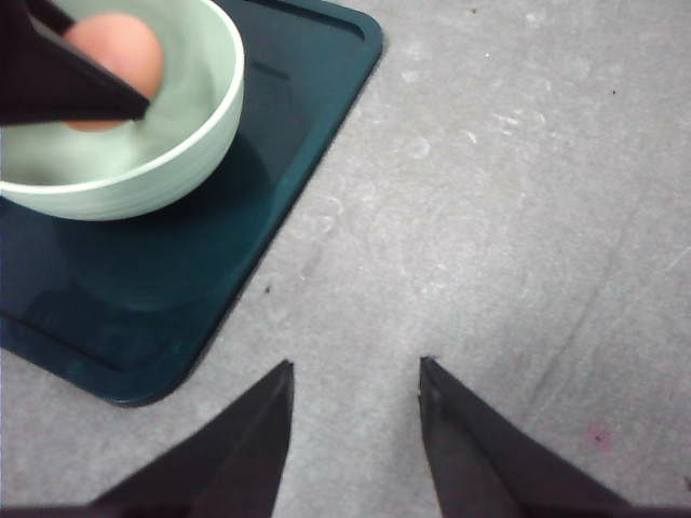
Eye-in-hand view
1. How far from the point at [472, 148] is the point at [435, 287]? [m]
0.091
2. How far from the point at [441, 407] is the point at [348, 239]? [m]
0.157
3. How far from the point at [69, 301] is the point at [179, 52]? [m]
0.135
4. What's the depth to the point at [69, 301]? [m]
0.227
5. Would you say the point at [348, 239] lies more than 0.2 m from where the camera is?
yes
